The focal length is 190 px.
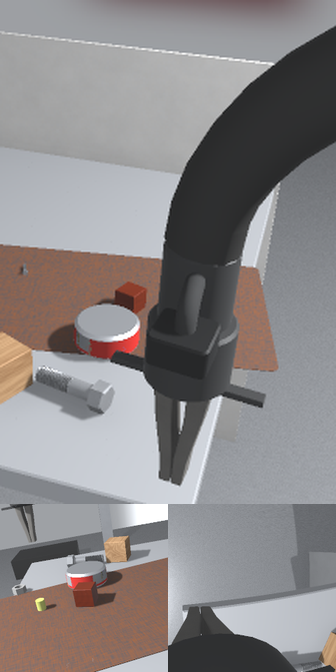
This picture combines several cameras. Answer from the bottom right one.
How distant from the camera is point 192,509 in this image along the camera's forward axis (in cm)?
90.9

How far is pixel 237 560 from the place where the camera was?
1.04 m

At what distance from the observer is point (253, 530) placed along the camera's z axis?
41.18 inches

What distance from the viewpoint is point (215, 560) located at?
39.53 inches

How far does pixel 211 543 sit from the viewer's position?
978mm
